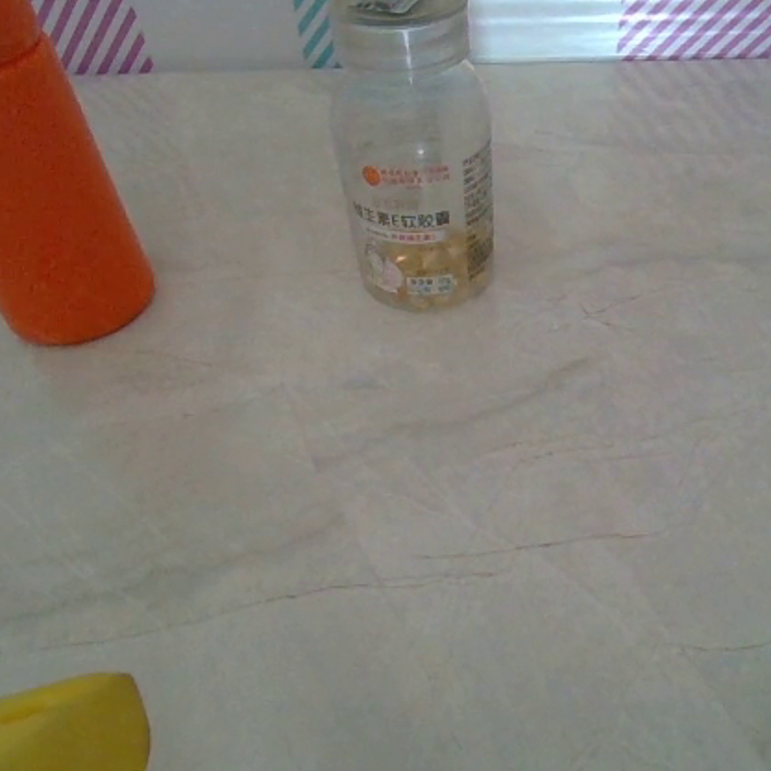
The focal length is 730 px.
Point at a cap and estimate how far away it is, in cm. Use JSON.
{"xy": [387, 30], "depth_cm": 19.7}
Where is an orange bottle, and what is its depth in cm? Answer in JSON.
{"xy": [6, 163], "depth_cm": 20.7}
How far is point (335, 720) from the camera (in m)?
0.165
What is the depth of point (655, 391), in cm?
23.2
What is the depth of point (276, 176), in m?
0.329
